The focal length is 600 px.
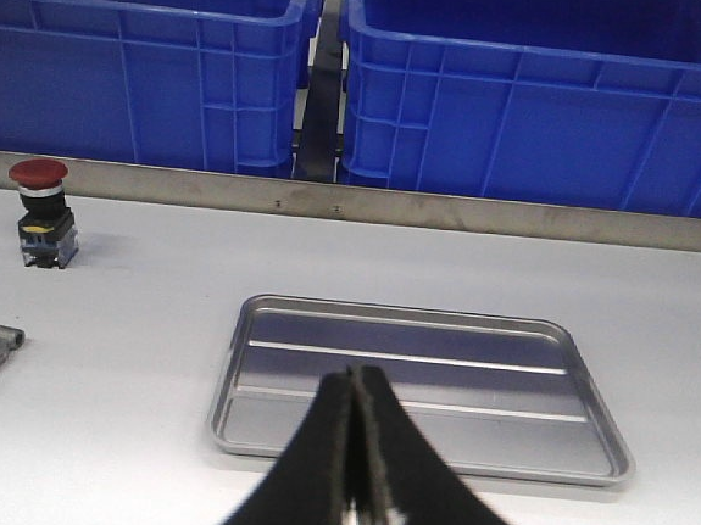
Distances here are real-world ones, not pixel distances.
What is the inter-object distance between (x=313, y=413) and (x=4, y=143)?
1.898 ft

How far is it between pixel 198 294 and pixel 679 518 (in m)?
0.335

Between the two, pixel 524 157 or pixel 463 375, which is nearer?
pixel 463 375

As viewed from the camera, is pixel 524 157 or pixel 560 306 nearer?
pixel 560 306

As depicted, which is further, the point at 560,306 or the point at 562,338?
the point at 560,306

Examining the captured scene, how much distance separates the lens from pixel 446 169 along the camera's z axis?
567 millimetres

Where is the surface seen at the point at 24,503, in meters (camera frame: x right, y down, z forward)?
(-0.155, 0.115, 0.288)

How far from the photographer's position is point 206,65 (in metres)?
0.507

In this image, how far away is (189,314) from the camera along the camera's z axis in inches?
16.89

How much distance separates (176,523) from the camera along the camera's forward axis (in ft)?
0.945

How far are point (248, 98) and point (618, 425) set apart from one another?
384 mm

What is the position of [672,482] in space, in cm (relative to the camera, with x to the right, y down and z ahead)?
(18.1, 12.4, 34.5)

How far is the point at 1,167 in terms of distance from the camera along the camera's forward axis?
1.841 ft

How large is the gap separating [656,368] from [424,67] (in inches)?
11.52

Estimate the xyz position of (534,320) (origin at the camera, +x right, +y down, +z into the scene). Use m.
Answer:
(0.137, 0.043, 0.452)

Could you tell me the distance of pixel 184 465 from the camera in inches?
12.49

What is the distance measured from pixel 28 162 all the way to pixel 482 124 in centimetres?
37.0

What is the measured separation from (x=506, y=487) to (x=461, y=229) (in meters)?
0.304

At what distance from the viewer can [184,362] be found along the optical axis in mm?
385

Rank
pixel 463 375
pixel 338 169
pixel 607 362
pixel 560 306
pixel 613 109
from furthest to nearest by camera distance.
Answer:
pixel 338 169 → pixel 613 109 → pixel 560 306 → pixel 607 362 → pixel 463 375

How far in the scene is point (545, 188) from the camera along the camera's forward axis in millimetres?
576

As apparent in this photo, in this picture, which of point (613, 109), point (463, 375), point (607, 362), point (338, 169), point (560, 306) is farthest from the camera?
point (338, 169)

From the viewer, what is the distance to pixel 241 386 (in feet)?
1.208
